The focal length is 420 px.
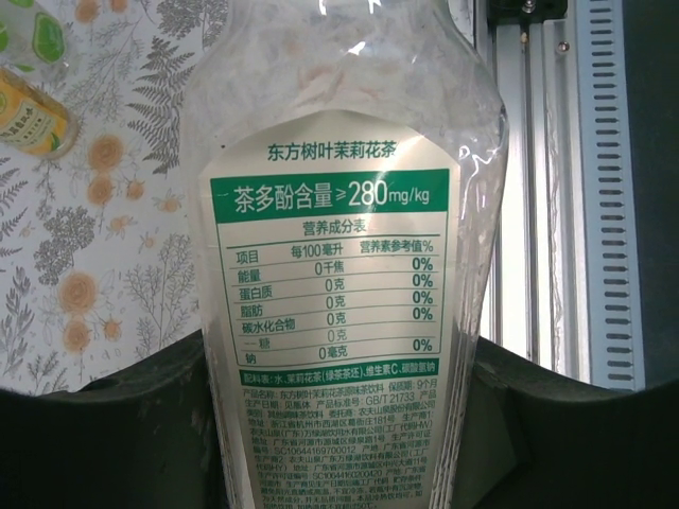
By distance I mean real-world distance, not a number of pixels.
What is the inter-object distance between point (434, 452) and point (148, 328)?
0.368 m

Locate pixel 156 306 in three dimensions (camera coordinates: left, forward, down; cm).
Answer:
(17.1, 39.6, 4.9)

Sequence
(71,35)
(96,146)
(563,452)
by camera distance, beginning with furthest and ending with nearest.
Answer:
(71,35) → (96,146) → (563,452)

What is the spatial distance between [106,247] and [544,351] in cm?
41.9

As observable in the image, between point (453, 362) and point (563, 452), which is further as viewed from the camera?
point (453, 362)

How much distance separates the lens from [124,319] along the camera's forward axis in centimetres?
39.9

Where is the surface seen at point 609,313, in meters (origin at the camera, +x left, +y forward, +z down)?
(-0.228, 0.342, 0.048)

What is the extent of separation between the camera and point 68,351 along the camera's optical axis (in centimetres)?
40.1

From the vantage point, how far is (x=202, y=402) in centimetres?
8.5

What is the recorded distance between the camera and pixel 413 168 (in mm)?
68

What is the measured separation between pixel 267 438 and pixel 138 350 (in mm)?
360

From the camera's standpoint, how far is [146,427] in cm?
6.3

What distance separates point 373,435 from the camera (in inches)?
3.19

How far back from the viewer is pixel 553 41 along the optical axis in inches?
15.17

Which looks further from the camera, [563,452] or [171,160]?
[171,160]

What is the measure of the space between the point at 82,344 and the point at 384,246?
426mm

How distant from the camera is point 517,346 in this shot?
0.348 meters

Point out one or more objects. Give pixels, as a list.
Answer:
- clear bottle (340, 117)
